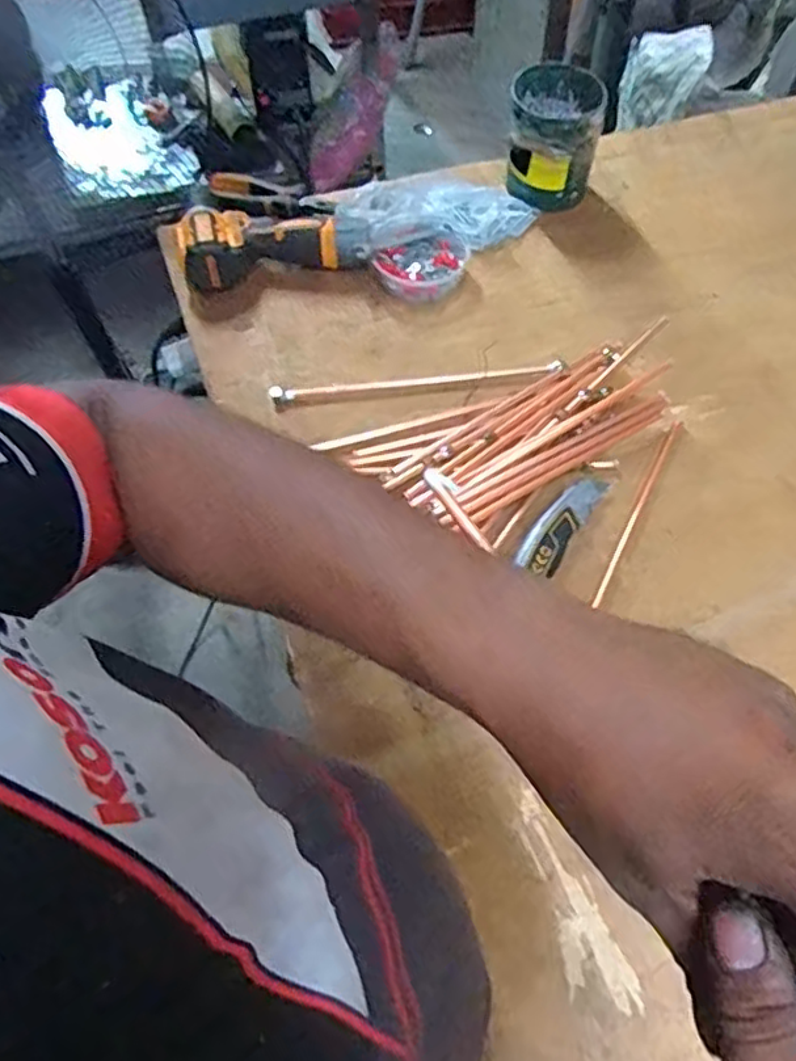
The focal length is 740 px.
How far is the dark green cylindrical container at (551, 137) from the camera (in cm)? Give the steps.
Edge pixels: (560, 62), (553, 212)
Actual size ≈ 18.7 cm
Size in pixels = √((560 − 553)² + (212 − 62)²) = 150 px
Distance from the camera = focal length × actual size / size in pixels = 740 × 18.7 / 150 = 92.3 cm
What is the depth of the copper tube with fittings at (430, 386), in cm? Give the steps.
Edge pixels: (266, 395), (563, 368)
Actual size ≈ 31.4 cm
Size in pixels = √((563 − 266)² + (395 − 368)²) = 298 px
Distance from the camera = focal length × actual size / size in pixels = 740 × 31.4 / 298 = 78.0 cm
